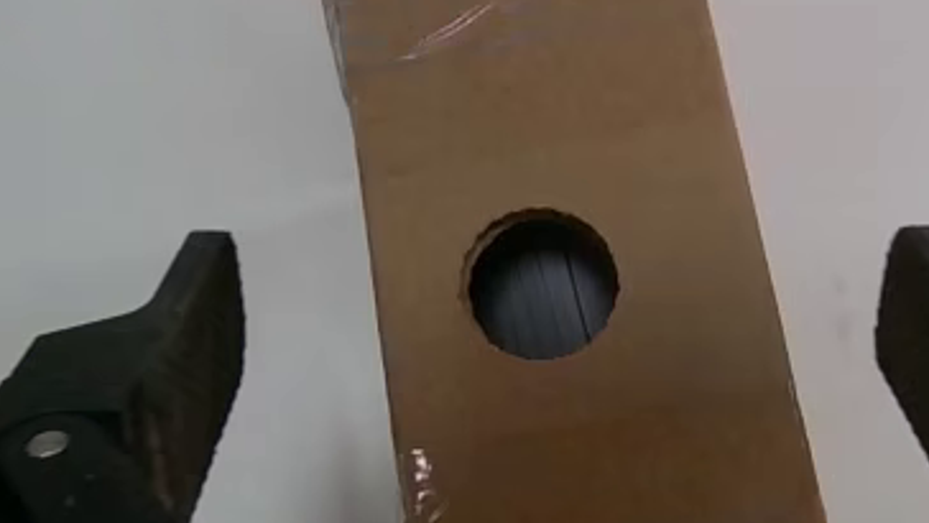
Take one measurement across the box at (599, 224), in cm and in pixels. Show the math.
True size: about 4.9 cm
Edges: (372, 253), (752, 206)
Size in the image = sqrt((752 - 372)^2 + (253 - 206)^2) = 383 px
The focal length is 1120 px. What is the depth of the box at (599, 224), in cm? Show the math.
Distance = focal length * true size / size in the image = 1120 * 4.9 / 383 = 14.3 cm
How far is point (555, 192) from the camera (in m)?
0.144
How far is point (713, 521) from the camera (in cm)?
13.4
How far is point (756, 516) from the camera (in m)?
0.134
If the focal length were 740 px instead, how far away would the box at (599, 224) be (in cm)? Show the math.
Distance = focal length * true size / size in the image = 740 * 4.9 / 383 = 9.5 cm
